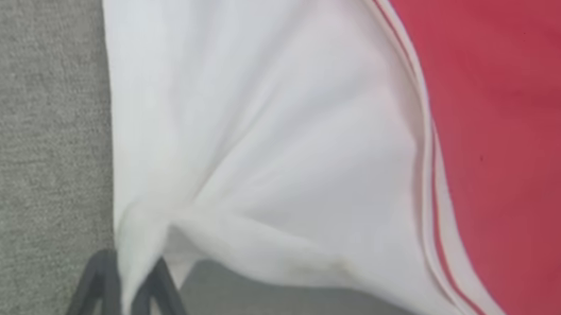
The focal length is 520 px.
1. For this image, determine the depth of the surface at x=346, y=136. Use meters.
That's 0.162 meters.
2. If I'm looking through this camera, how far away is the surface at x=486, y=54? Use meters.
0.209 meters, roughly.
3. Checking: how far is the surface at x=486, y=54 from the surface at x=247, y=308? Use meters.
I get 0.128 meters.
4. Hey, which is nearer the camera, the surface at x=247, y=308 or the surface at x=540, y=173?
I'd say the surface at x=247, y=308.
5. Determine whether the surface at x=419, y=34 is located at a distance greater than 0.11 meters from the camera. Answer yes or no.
yes
